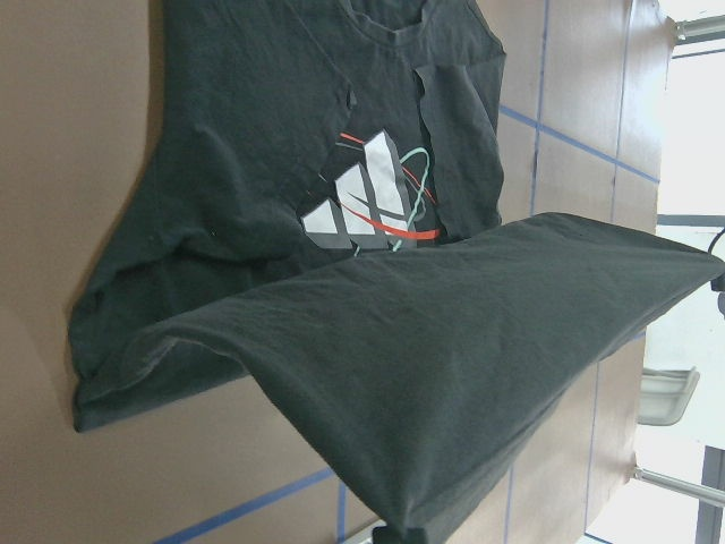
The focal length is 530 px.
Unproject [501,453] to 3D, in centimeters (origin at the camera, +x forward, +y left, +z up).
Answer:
(20.4, -5.4, -6.9)

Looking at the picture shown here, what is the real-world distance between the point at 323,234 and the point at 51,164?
22.0cm

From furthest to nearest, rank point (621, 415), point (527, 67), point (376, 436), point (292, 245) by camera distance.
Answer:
point (621, 415)
point (527, 67)
point (292, 245)
point (376, 436)

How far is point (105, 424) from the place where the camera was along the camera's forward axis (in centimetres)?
33.2

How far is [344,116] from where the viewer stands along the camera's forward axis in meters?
0.467

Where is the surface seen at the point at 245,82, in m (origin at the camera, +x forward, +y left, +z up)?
(0.383, 0.086, 0.140)

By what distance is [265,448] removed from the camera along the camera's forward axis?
44.0 cm

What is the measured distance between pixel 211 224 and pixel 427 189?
0.923 feet

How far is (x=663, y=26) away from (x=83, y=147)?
4.663 feet

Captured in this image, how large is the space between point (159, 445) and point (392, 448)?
24.7cm

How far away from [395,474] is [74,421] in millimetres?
240

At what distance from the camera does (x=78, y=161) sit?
1.012 ft

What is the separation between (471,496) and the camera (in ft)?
0.629

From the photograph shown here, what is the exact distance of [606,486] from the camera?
4.203ft

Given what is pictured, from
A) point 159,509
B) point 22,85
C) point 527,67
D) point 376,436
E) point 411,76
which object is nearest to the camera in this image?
point 376,436

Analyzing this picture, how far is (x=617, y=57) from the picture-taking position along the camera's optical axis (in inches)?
40.90

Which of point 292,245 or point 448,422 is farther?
point 292,245

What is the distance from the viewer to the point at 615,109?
105.8cm

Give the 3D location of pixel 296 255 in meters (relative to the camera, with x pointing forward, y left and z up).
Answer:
(0.439, 0.056, 0.016)

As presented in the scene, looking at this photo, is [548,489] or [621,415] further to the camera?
[621,415]

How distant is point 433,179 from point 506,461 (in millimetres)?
414

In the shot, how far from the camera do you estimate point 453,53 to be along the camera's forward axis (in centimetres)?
58.5

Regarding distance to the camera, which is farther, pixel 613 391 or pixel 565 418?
pixel 613 391
